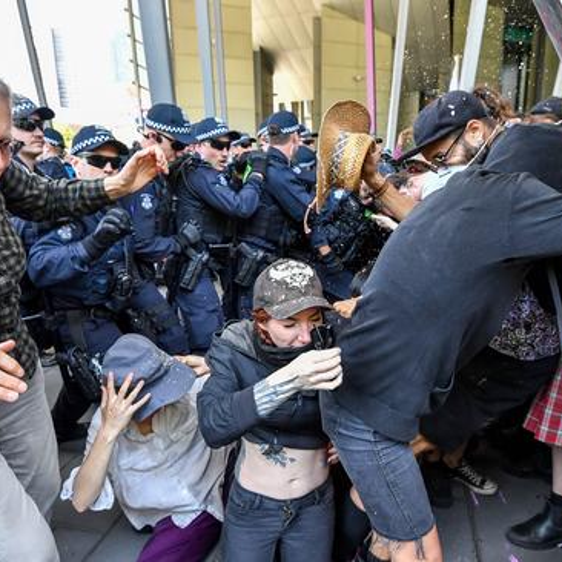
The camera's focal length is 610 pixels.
Input: How broad is the grey bucket hat located at (x=148, y=370)? Reply in plain English.
Output: Measured across, the grey bucket hat located at (x=148, y=370) comes to 0.26 meters.
Input: How big is the wide-brim hat located at (x=341, y=148) along its longest side? Reply in plain English.
Output: The overall length of the wide-brim hat located at (x=341, y=148) works out to 0.34 meters.
Input: Can u tell how long the black baseball cap located at (x=444, y=119) is
Reply in plain English.
Output: The longest side of the black baseball cap located at (x=444, y=119) is approximately 0.27 meters.
